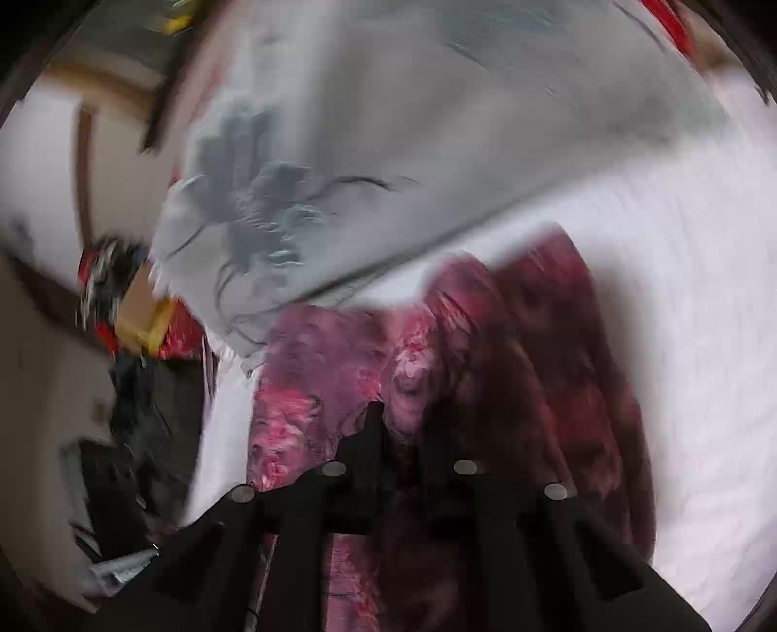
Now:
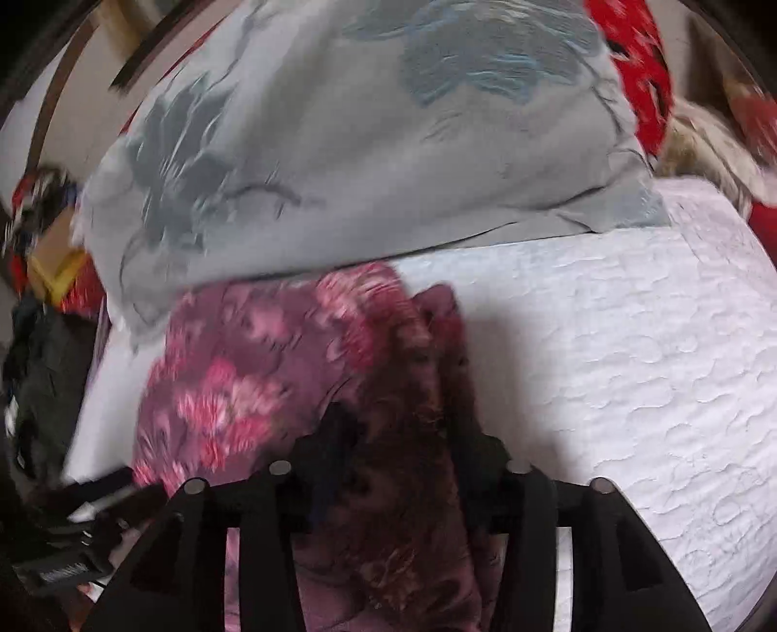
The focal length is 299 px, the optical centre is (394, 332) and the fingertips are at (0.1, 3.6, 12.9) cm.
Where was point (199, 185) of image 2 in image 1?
[275, 199]
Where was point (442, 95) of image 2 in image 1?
[491, 48]
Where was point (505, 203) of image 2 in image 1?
[582, 133]
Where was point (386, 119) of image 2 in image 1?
[447, 82]
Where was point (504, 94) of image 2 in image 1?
[545, 28]
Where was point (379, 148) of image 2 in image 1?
[450, 113]
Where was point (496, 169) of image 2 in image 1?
[566, 101]
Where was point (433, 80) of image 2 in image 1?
[477, 36]
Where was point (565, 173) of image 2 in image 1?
[626, 90]
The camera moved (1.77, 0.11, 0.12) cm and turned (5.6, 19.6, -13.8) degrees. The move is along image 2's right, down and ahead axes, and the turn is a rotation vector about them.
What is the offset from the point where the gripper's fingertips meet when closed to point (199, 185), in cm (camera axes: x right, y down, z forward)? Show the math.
Same point in image 1: (275, 199)
Lens distortion: too large to triangulate
Estimated depth ≈ 16.8 cm
Right of the camera ≈ -14.6 cm
Down from the camera ≈ -10.9 cm
Offset = (right, down, depth) - fingertips = (-14.6, -10.9, 16.8) - (0.1, 3.6, 12.9) = (-14.7, -14.5, 3.9) cm
If I closed now, would that point be between the fingertips? no
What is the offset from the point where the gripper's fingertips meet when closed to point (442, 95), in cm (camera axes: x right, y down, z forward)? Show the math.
Same point in image 1: (491, 48)
Lens distortion: too large to triangulate
Estimated depth ≈ 11.9 cm
Right of the camera ≈ 2.5 cm
Down from the camera ≈ -12.4 cm
Offset = (right, down, depth) - fingertips = (2.5, -12.4, 11.9) - (0.1, 3.6, 12.9) = (2.4, -16.0, -1.0) cm
If I closed now, would that point be between the fingertips? no
